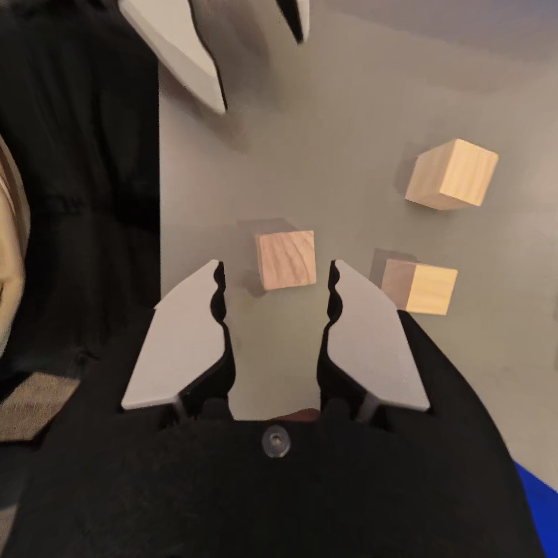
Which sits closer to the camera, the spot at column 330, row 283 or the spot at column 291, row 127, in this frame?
the spot at column 330, row 283
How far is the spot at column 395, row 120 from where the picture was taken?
around 19.8 centimeters
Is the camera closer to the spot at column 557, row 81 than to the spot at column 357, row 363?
no
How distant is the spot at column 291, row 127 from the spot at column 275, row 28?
around 6.5 centimeters
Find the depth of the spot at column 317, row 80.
around 18.2 centimeters
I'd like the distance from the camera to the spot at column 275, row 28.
around 17.1 centimeters
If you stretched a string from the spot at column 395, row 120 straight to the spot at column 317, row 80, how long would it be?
around 7.4 centimeters
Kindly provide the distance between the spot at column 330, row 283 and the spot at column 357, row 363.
around 6.0 centimeters
